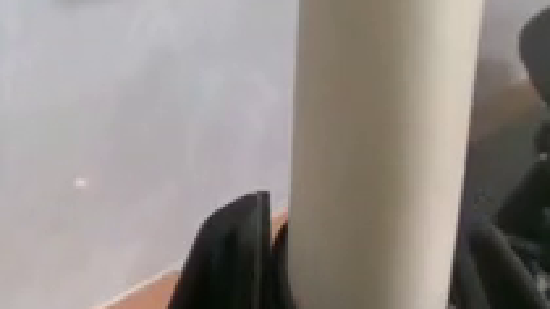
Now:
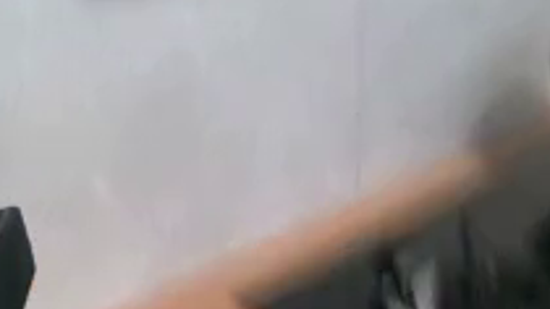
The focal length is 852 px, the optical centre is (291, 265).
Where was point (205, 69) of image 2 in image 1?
[185, 65]
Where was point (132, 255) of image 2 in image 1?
[123, 252]
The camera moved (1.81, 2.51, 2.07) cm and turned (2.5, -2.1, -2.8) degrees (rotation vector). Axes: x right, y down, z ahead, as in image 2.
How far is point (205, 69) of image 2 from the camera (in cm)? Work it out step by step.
In image 1: (185, 65)
Lens distortion: small
Without the rotation = (185, 65) rotated by (-2.5, 2.1, 2.8) degrees = (226, 100)
Shift in y = 100 - 69 = 31 px
Pixels from centre = 100 - 265 = -165 px
Depth = (focal length * move down - pixels from centre * move ahead) / shift = (852 * 2.51 - (-165) * 2.07) / 31 = (2138.52 - (-341.55)) / 31 = 2480.07 / 31 = 80.0 cm
